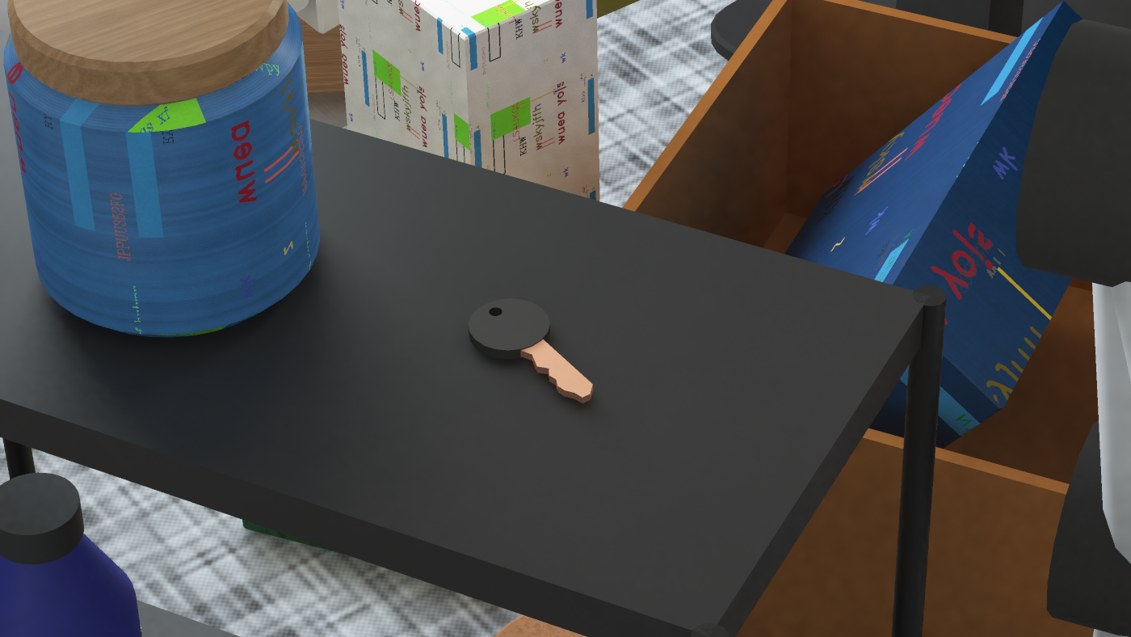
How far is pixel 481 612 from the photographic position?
123.7 centimetres

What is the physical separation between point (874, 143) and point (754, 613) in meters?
0.261

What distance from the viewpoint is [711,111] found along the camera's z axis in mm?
1291

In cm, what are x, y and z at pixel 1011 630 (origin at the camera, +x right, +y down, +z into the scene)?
(16.2, 11.3, 115.6)

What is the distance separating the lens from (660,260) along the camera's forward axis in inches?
38.04

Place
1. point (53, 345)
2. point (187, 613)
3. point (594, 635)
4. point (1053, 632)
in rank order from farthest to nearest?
point (187, 613) > point (1053, 632) > point (53, 345) > point (594, 635)

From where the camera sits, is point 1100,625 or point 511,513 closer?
point 511,513

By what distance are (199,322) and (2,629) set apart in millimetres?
169

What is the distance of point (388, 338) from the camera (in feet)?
3.085

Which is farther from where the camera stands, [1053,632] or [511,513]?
[1053,632]

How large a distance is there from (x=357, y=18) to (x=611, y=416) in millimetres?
425

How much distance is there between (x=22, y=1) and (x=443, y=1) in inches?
14.32

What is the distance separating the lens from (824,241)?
129.3cm

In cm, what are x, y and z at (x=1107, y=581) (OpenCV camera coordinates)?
(16.7, 8.1, 98.1)

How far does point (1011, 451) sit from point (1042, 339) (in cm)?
7.4

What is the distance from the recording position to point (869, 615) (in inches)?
46.59

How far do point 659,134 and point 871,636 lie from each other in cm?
36.0

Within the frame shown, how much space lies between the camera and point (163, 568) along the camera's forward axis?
49.60 inches

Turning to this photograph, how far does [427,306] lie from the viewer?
3.121 feet

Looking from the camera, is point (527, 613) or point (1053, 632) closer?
point (527, 613)

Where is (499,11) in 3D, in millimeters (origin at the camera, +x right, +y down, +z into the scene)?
(-26, -119, 1244)

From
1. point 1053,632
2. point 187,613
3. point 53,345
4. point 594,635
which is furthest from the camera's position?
point 187,613

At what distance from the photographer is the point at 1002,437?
130.6 centimetres
